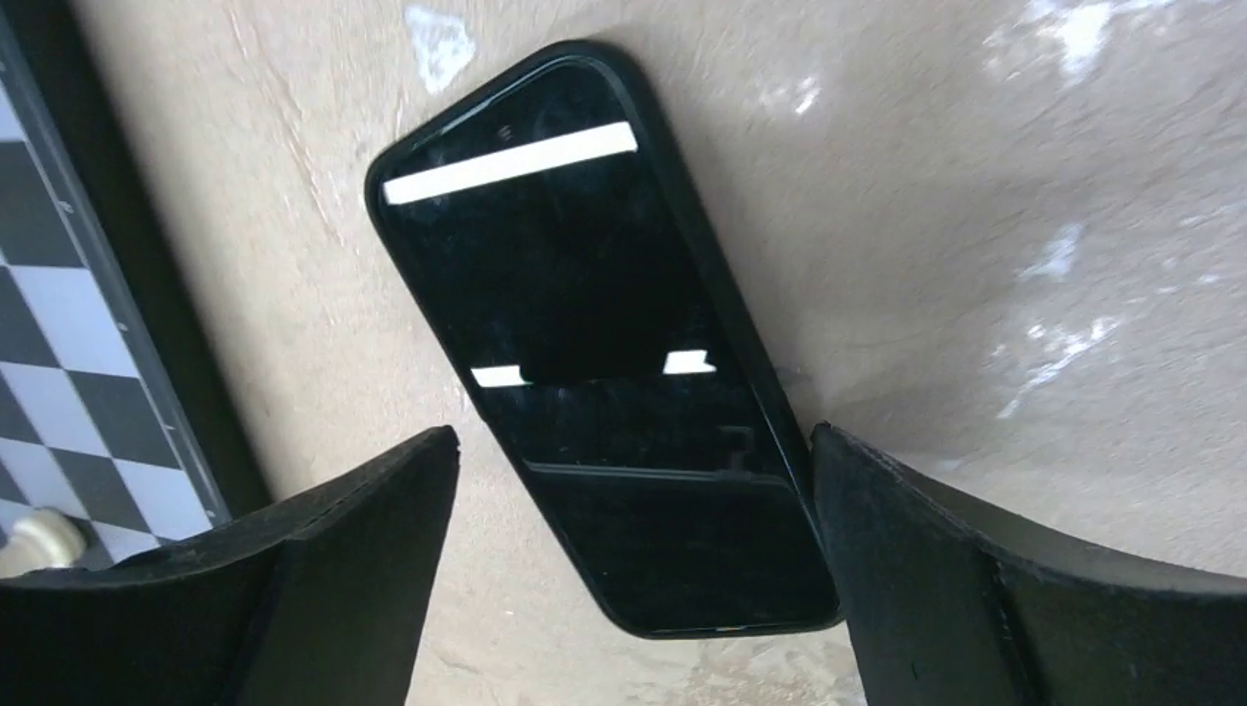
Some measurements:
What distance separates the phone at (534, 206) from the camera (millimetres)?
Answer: 138 millimetres
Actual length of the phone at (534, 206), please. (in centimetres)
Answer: 15.1 centimetres
